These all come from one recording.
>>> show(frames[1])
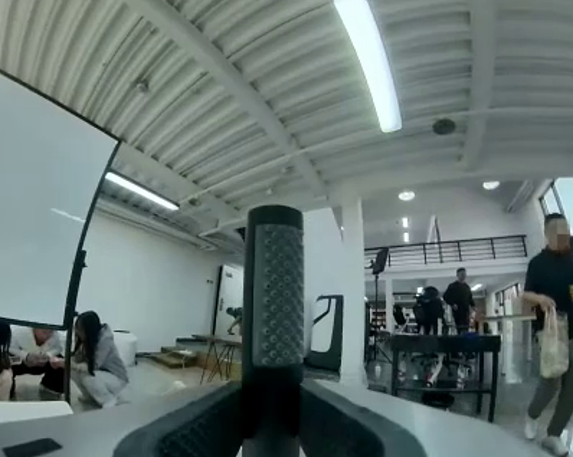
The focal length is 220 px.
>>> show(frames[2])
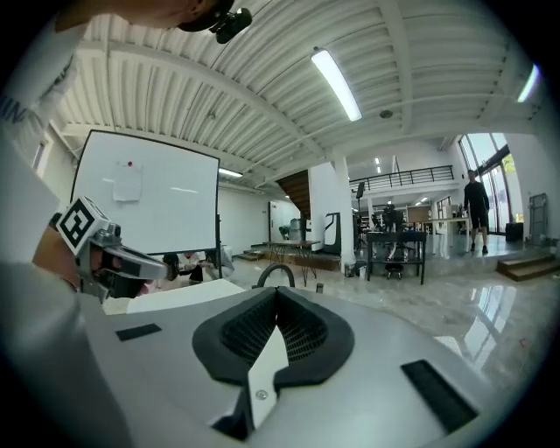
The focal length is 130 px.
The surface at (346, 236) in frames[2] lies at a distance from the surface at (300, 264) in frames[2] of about 1.42 m.
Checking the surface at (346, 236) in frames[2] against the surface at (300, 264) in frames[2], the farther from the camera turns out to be the surface at (300, 264) in frames[2].
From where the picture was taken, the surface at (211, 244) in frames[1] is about 4.64 m away.
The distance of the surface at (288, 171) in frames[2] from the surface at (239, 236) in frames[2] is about 2.96 m.
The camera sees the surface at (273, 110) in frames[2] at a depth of 1.74 m.
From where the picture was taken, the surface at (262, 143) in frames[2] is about 2.75 m away.
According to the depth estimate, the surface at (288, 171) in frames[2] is 3.76 m from the camera.
